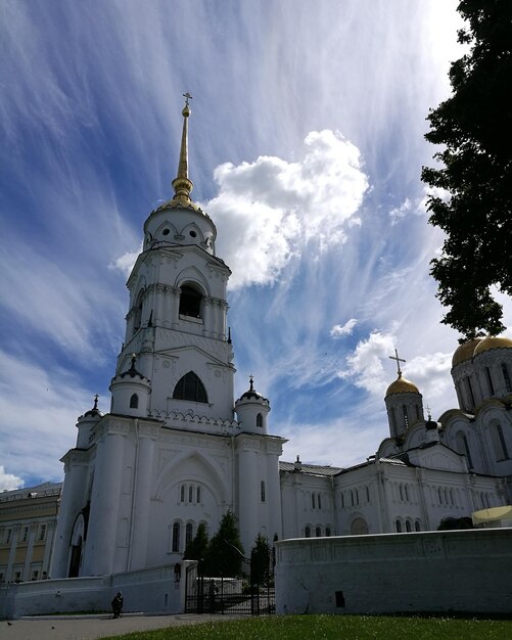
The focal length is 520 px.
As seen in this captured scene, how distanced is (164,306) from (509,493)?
27195 mm

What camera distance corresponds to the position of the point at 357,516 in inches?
1287

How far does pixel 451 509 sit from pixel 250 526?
1402 cm

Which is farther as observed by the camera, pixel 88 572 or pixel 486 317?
pixel 88 572

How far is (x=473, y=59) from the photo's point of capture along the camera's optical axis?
13.1 metres

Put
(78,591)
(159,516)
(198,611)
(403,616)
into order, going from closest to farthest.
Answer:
1. (403,616)
2. (198,611)
3. (78,591)
4. (159,516)

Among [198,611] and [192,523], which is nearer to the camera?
[198,611]

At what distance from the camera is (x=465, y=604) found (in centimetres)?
1221

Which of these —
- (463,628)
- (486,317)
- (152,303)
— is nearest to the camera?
(463,628)

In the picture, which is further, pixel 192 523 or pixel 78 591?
pixel 192 523

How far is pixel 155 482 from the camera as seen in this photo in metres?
27.3

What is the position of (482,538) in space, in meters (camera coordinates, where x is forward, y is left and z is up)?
(12.70, -5.52, -5.31)

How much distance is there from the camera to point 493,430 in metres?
39.6

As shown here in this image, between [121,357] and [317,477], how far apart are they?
15531 mm

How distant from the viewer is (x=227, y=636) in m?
9.66

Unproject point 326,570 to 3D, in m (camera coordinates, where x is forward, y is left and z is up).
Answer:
(14.41, -1.95, -6.93)

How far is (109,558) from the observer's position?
2400 centimetres

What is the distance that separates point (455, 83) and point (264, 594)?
18588 mm

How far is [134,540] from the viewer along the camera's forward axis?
24984 millimetres

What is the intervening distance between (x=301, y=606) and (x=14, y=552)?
142ft

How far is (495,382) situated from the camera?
42.3m

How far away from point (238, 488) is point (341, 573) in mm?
15861

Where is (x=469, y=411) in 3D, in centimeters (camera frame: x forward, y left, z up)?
(4359, -1785, -764)
